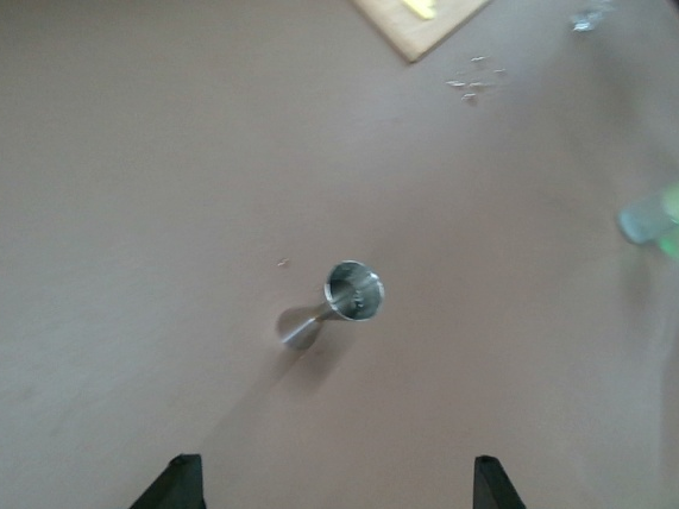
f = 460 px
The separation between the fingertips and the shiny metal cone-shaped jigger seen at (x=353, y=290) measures 20.5 centimetres.
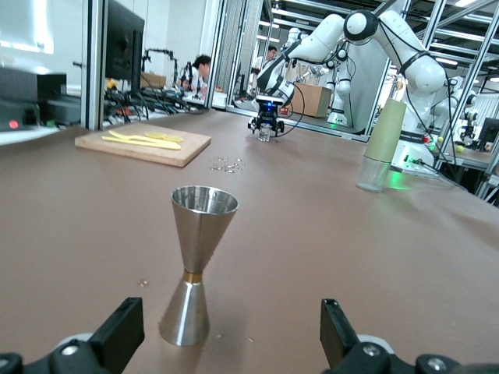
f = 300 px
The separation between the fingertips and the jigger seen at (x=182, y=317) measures 9.0 centimetres.
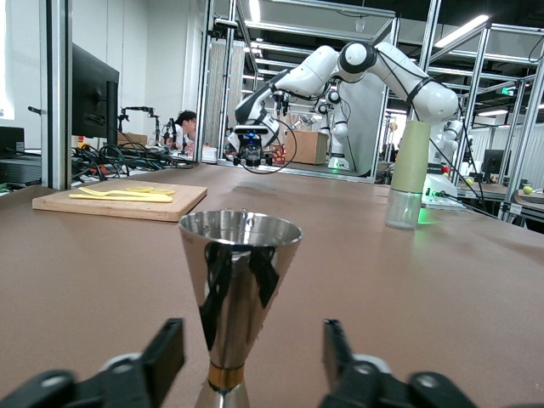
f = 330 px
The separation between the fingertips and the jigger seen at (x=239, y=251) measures 7.8 centimetres.
